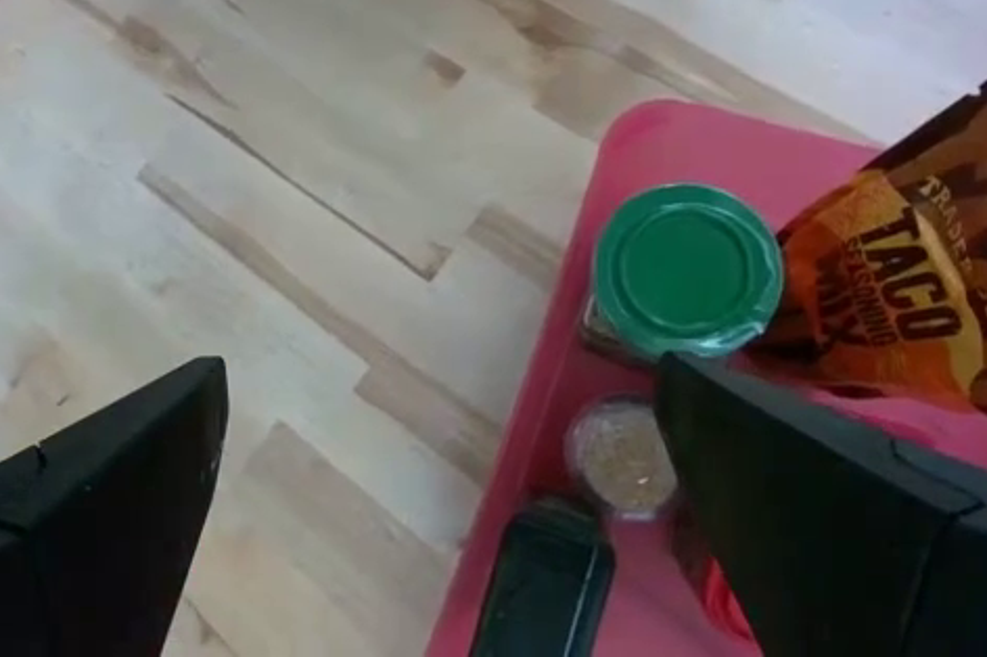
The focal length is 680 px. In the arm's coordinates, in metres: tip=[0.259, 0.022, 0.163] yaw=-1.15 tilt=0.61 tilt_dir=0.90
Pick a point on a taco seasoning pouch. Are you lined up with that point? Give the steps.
Taco seasoning pouch: pixel (929, 281)
Where the gripper would land if lowered straight down: (553, 395)
Error right in the picture ~ 0.103 m
Error up in the picture ~ 0.029 m
Picture right, in the arm's axes = (cos(yaw), sin(yaw)) = (cos(-1.15), sin(-1.15)) = (0.408, -0.913)
Picture up, in the arm's axes = (-sin(yaw), cos(yaw)) = (0.913, 0.408)
Move = error right * picture right + error up * picture up = 0.103 * (0.408, -0.913) + 0.029 * (0.913, 0.408) = (0.069, -0.082) m
New position = tip + move = (0.259, 0.022) + (0.069, -0.082) = (0.328, -0.060) m
Length of the move = sqrt(0.069**2 + (-0.082)**2) = 0.107 m
Lined up (within 0.02 m)? 0.107 >= 0.02, so no
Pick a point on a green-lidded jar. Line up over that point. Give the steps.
Green-lidded jar: pixel (689, 270)
Where the gripper would land if lowered straight down: (553, 395)
Error right in the picture ~ 0.042 m
Error up in the picture ~ 0.030 m
Picture right, in the arm's axes = (cos(yaw), sin(yaw)) = (cos(-1.15), sin(-1.15)) = (0.408, -0.913)
Picture up, in the arm's axes = (-sin(yaw), cos(yaw)) = (0.913, 0.408)
Move = error right * picture right + error up * picture up = 0.042 * (0.408, -0.913) + 0.030 * (0.913, 0.408) = (0.045, -0.026) m
New position = tip + move = (0.259, 0.022) + (0.045, -0.026) = (0.304, -0.004) m
Length of the move = sqrt(0.045**2 + (-0.026)**2) = 0.052 m
Lined up to begin with (within 0.02 m)? 0.052 >= 0.02, so no
